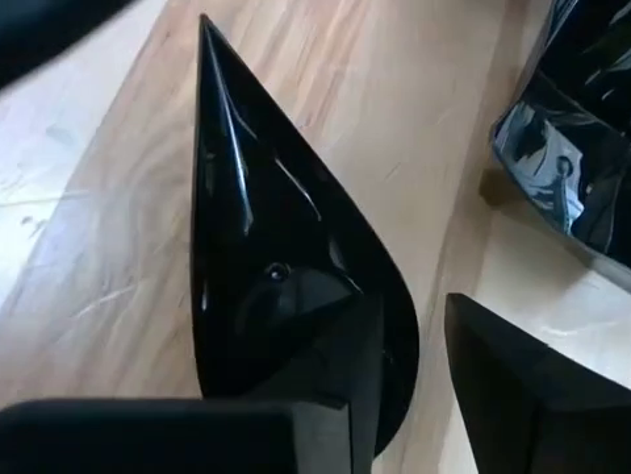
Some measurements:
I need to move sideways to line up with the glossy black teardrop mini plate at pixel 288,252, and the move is 3 centimetres to the left.
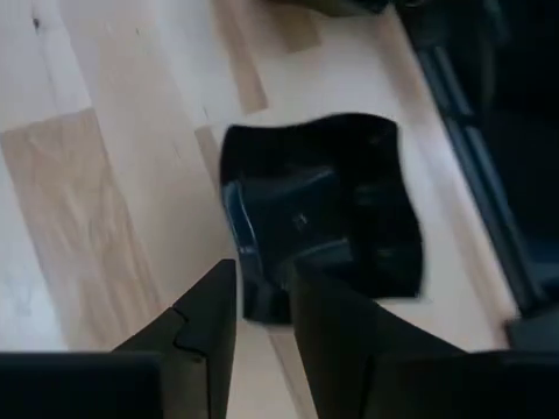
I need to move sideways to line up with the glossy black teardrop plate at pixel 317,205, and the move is 3 centimetres to the right.
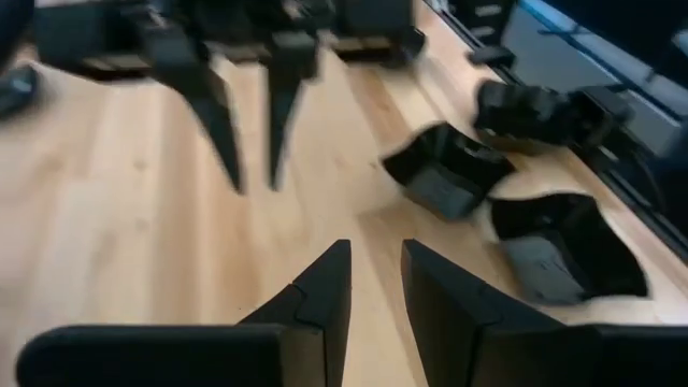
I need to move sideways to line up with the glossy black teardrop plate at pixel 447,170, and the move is 9 centimetres to the right.
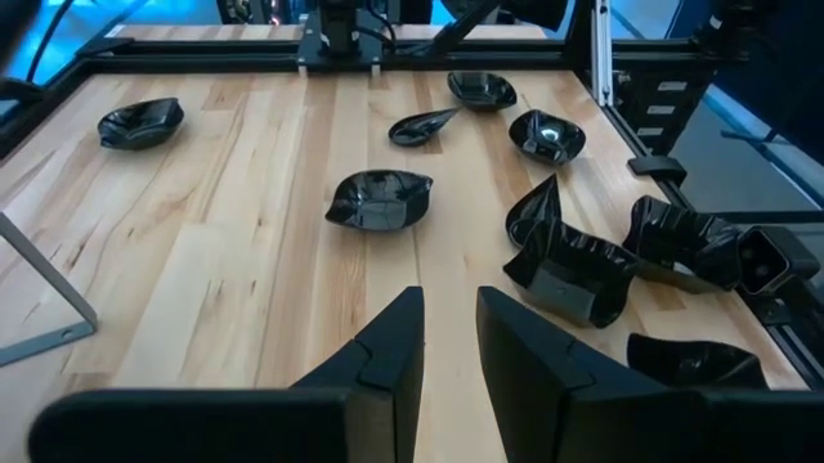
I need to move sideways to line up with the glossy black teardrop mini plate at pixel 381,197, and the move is 4 centimetres to the left.
